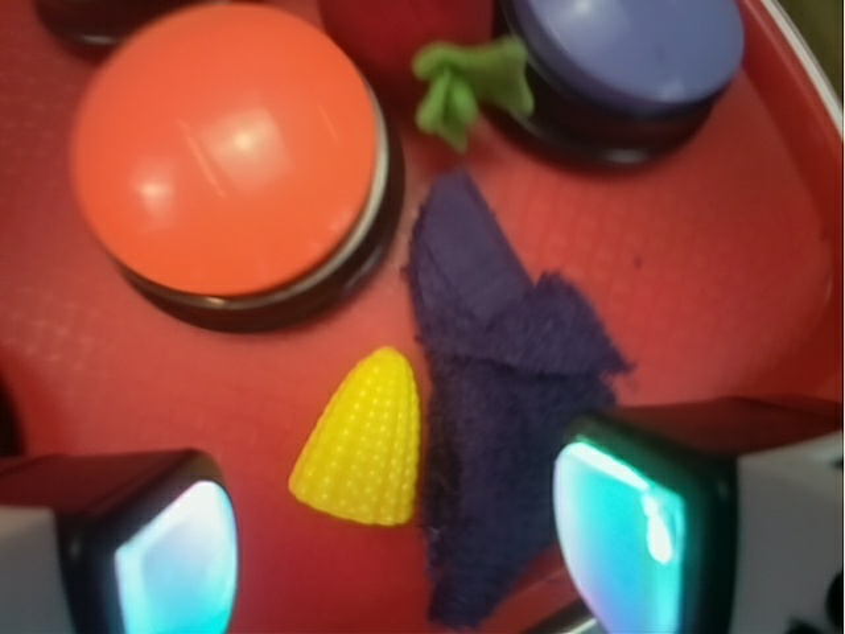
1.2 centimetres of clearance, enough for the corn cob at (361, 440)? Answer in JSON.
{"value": false}
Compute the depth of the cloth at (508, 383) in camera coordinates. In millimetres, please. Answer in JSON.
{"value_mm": 117}
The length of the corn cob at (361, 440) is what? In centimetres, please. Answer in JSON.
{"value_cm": 3.9}
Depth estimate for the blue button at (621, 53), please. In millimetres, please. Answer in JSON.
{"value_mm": 106}
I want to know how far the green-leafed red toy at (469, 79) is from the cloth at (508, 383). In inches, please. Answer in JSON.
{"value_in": 3.1}
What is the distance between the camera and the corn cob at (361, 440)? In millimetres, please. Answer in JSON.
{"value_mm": 105}
